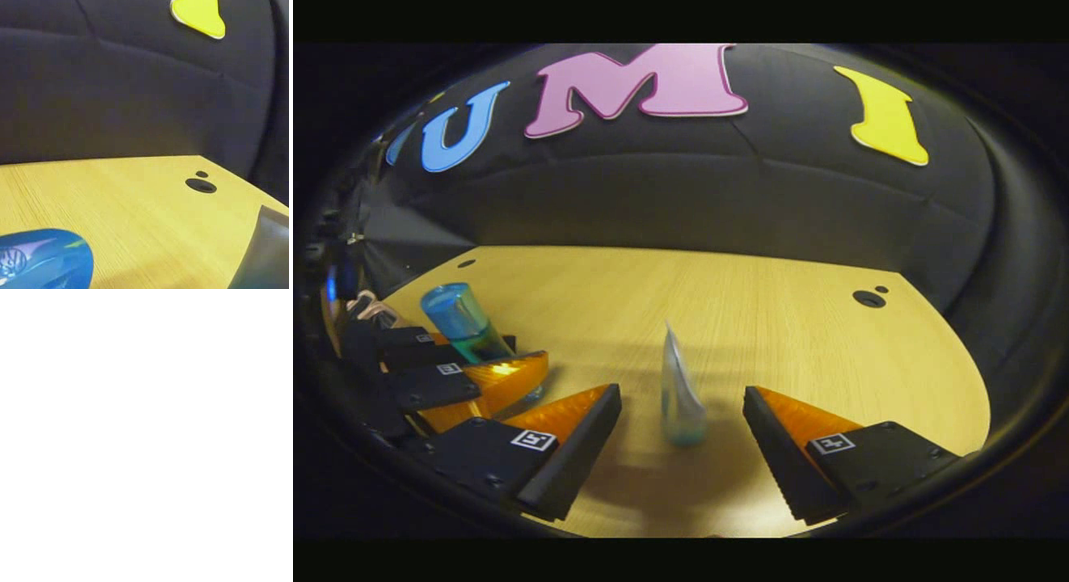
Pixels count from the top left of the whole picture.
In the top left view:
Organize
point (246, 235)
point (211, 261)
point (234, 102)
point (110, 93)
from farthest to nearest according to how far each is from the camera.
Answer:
1. point (234, 102)
2. point (110, 93)
3. point (246, 235)
4. point (211, 261)

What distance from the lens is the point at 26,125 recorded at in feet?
1.284

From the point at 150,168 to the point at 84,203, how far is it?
191mm

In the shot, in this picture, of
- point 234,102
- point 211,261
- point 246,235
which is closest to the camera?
point 211,261

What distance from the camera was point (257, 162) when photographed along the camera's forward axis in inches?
31.27

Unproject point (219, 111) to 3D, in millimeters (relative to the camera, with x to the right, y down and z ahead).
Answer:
(167, -85, 624)

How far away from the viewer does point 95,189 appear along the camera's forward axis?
39.0cm

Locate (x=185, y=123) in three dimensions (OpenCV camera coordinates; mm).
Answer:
(83, -48, 577)

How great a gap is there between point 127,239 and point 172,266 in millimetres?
60

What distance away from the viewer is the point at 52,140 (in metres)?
0.430

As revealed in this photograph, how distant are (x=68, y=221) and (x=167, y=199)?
160mm

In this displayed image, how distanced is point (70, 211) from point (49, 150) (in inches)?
5.85

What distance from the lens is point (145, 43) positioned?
44.4 centimetres

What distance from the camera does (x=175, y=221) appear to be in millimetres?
356

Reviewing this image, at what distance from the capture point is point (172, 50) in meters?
0.482

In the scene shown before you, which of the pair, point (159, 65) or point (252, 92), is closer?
point (159, 65)

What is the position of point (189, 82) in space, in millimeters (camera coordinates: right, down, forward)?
(93, -130, 536)

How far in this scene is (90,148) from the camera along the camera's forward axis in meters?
0.480

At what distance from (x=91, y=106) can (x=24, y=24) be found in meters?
0.169

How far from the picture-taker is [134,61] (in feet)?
1.466

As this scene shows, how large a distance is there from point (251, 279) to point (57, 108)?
0.352 metres

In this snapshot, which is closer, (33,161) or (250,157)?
(33,161)
